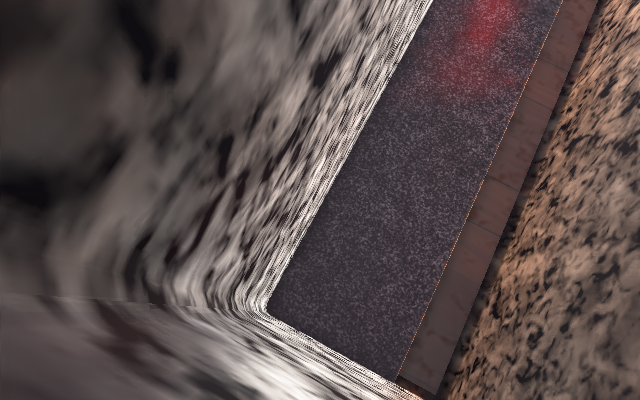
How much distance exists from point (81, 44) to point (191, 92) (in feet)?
0.18

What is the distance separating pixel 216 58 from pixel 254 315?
45.9 cm

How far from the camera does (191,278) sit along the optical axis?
24.9cm

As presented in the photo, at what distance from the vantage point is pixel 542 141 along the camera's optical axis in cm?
110.4

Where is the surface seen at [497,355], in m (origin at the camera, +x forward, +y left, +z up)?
(0.803, -0.336, -0.295)

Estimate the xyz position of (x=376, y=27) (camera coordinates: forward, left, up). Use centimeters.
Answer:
(44.6, -6.0, 18.2)

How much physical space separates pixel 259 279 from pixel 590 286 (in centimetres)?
49.7

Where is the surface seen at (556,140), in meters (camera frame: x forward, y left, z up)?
(1.058, -0.591, 0.149)

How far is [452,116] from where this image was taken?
1.06 m

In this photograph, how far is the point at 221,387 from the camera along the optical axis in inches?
4.60

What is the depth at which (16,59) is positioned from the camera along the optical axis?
0.07 metres

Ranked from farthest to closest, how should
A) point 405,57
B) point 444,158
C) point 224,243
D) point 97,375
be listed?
point 405,57, point 444,158, point 224,243, point 97,375

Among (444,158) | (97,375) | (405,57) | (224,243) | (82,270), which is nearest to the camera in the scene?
(97,375)

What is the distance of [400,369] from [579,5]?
1137 millimetres

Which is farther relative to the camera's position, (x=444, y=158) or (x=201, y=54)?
(x=444, y=158)

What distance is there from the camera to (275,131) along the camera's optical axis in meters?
0.27

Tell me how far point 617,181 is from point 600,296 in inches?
8.75

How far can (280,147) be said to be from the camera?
0.30 m

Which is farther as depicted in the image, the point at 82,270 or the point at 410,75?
the point at 410,75

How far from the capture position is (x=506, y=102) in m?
1.08

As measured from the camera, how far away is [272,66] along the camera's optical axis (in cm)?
20.2

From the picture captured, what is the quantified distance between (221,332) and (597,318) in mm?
579
